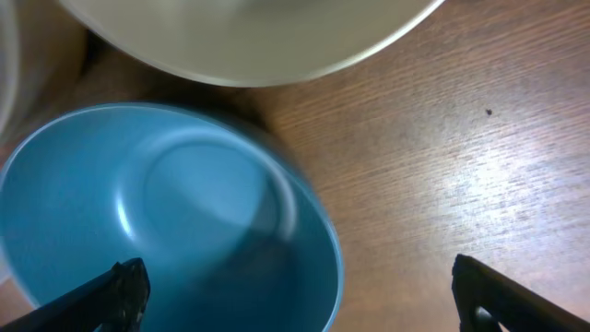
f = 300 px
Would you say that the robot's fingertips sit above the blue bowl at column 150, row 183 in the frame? No.
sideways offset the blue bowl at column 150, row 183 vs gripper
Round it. 0.10m left.
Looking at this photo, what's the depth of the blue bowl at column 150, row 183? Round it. ~0.20m.
